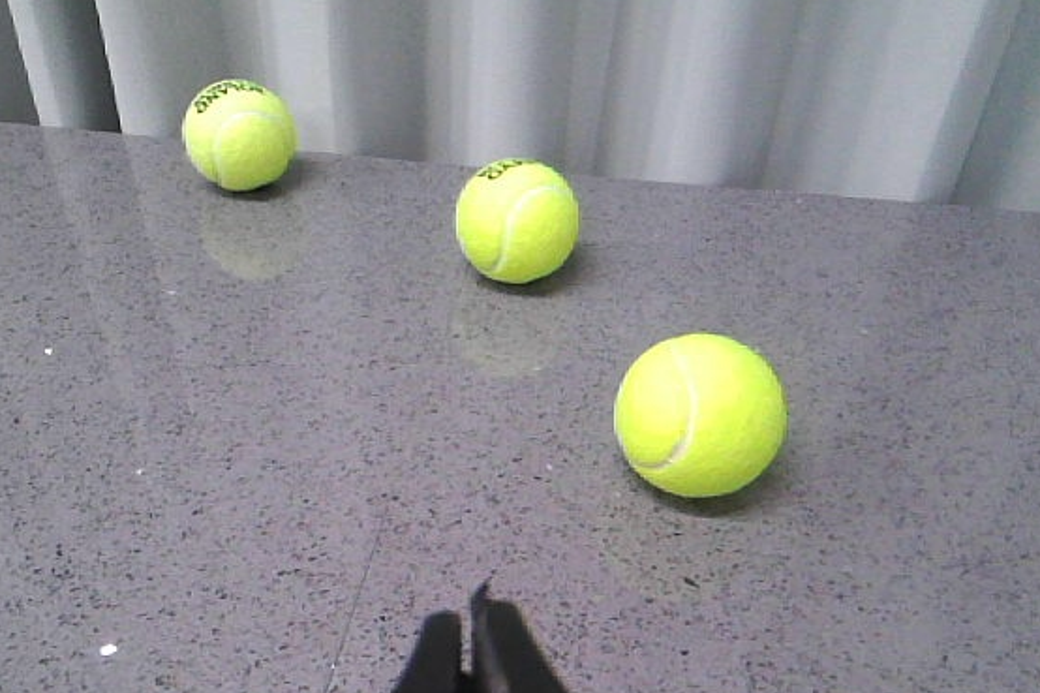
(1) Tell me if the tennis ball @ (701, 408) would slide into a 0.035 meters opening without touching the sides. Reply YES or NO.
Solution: NO
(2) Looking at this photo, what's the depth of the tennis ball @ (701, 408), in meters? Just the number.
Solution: 0.353
